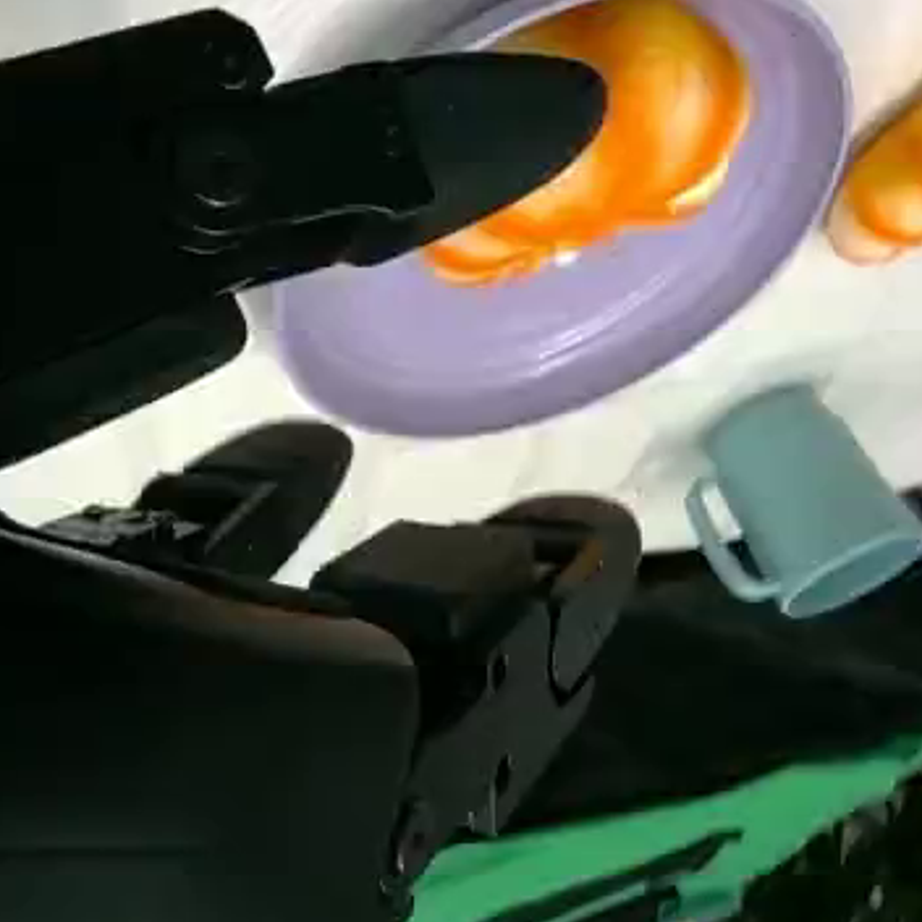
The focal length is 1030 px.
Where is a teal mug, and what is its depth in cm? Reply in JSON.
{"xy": [829, 530], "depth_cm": 47.6}
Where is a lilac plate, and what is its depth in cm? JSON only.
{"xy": [396, 349], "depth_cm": 36.3}
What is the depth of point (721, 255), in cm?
38.2
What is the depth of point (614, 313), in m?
0.396
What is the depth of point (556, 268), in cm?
36.9
